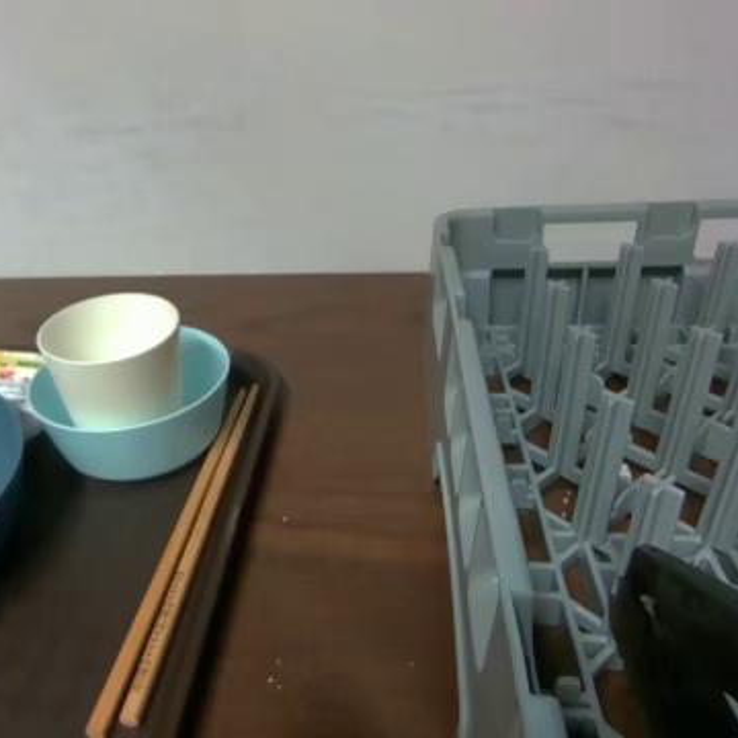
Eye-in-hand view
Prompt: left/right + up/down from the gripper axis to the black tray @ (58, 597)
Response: Shift 10.4cm to the left and 15.7cm down.

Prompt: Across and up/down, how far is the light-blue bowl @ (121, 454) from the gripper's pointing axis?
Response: Shift 8.4cm to the left and 12.0cm down.

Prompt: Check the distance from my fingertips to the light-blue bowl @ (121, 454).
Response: The light-blue bowl is 27.5cm away.

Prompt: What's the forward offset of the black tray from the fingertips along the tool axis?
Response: Around 16.6cm forward.

